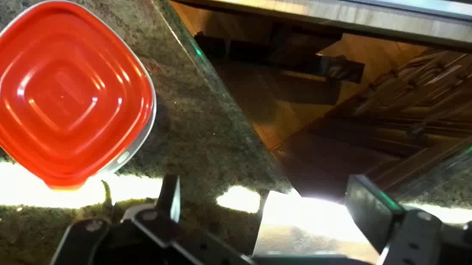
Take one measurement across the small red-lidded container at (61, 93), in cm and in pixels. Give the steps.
Physical size ≈ 16.8 cm
Edge pixels: (0, 33), (128, 160)
Size in pixels = √((128 − 0)² + (160 − 33)²) = 180 px
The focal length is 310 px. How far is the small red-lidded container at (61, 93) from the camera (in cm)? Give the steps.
Distance from the camera = focal length × physical size / size in pixels = 310 × 16.8 / 180 = 28.9 cm
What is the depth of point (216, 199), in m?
0.400
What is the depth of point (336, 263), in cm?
9.3
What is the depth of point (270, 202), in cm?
39.4
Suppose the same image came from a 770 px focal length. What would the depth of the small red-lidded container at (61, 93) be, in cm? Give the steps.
Distance from the camera = focal length × physical size / size in pixels = 770 × 16.8 / 180 = 71.9 cm
